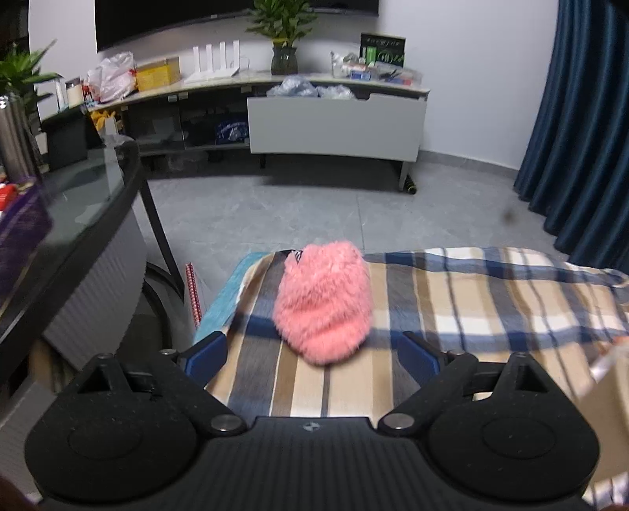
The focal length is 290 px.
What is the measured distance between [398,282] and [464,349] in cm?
8.9

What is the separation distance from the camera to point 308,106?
0.86m

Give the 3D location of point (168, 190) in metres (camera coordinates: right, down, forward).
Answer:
(-0.649, -0.348, 1.161)

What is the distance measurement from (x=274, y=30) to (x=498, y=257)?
1105 millimetres

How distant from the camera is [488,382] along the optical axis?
8.0 centimetres

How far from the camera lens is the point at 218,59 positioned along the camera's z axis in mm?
1038

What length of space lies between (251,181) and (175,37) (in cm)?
87.2

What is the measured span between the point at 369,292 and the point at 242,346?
10.3 cm

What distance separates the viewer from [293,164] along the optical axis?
51.57 inches

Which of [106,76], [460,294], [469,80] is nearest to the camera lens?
[460,294]

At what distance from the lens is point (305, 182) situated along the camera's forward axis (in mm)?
1200

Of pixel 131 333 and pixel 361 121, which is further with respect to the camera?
pixel 361 121

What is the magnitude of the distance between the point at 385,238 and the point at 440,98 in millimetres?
868

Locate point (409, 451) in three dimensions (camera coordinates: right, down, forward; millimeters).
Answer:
(20, 37, 49)

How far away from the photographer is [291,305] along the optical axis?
0.20 m

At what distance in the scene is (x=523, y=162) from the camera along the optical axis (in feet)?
3.94

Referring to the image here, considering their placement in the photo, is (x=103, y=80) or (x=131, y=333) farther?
(x=103, y=80)

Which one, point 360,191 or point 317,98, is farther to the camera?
point 360,191

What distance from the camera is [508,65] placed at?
0.95m

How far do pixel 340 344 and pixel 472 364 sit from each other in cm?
11.4

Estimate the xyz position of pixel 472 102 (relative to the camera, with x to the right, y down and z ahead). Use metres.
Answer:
(0.814, -0.850, 1.156)

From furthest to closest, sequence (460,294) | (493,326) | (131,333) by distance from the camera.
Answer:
1. (131,333)
2. (460,294)
3. (493,326)

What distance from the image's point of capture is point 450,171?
138.0 centimetres
